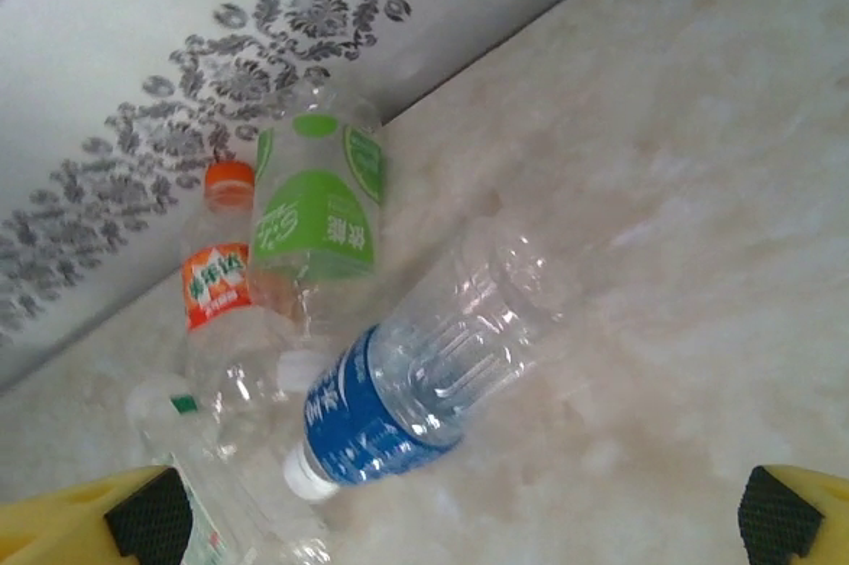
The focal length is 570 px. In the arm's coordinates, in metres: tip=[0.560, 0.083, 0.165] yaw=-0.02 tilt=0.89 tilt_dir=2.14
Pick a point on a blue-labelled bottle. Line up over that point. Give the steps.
Blue-labelled bottle: at (391, 405)
Going straight down, the gripper lands at: (690, 455)
Error right in the image ≈ -0.094 m
Error up in the image ≈ 0.019 m
Image right, in the arm's axes = (cos(yaw), sin(yaw)) = (cos(-0.02), sin(-0.02)) = (1.000, -0.020)
Image up, in the arm's axes = (-sin(yaw), cos(yaw)) = (0.020, 1.000)
Move = error right · image right + error up · image up = -0.094 · (1.000, -0.020) + 0.019 · (0.020, 1.000) = (-0.094, 0.021) m
Goal = tip + move = (0.560, 0.083) + (-0.094, 0.021) = (0.466, 0.104) m
Length of the move = √((-0.094)² + 0.021²) = 0.096 m
Already lined up (within 0.02 m)? 0.096 ≥ 0.02, so no
